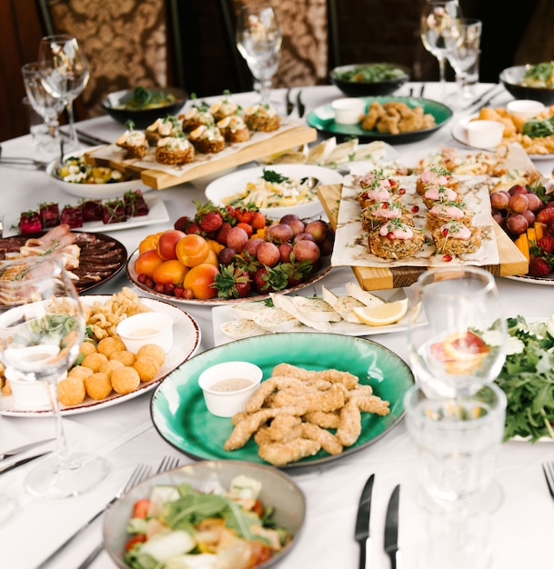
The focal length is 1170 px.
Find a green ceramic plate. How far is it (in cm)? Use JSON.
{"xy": [268, 353], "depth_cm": 132.4}
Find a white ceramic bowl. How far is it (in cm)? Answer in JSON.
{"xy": [284, 169], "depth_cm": 186.5}
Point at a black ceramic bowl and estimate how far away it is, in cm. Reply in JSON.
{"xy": [147, 112], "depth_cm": 212.0}
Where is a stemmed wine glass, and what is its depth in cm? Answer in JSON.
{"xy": [457, 330], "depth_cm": 111.7}
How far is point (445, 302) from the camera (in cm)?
110.7
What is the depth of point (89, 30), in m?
2.529
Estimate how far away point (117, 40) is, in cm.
258.6
